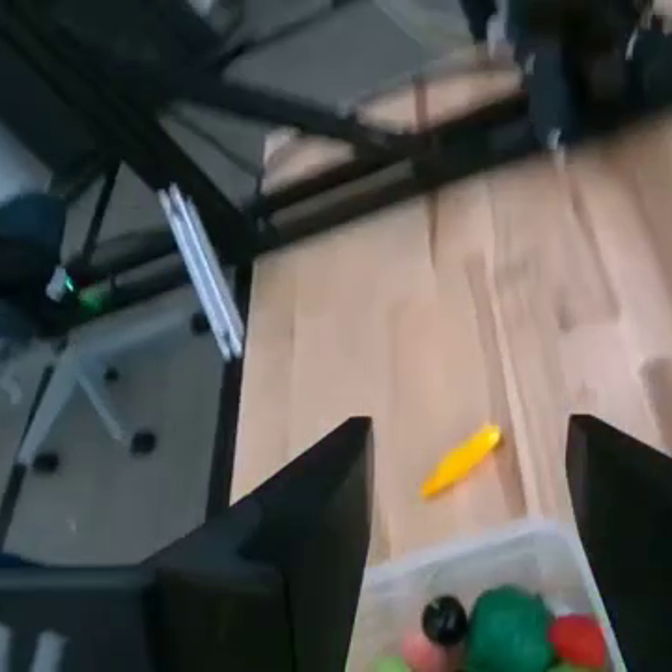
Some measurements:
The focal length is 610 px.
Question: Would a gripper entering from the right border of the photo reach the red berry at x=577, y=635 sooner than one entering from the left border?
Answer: Yes.

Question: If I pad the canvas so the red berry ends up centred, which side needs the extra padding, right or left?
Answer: Right.

